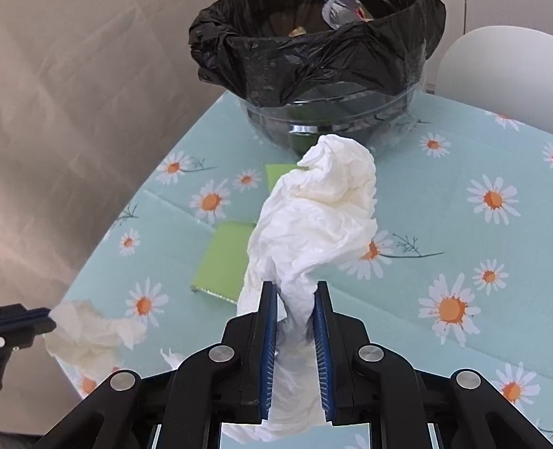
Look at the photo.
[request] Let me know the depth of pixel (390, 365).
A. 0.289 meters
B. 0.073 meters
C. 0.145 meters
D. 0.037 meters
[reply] B. 0.073 meters
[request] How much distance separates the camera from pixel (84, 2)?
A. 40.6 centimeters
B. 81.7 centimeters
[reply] A. 40.6 centimeters
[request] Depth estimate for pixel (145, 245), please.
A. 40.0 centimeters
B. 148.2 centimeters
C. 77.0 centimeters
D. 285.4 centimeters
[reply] A. 40.0 centimeters
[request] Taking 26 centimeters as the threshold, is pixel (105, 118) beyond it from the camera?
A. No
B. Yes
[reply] B. Yes
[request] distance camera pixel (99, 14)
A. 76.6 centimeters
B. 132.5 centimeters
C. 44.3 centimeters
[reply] C. 44.3 centimeters
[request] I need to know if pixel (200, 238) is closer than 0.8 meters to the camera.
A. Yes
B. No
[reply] A. Yes
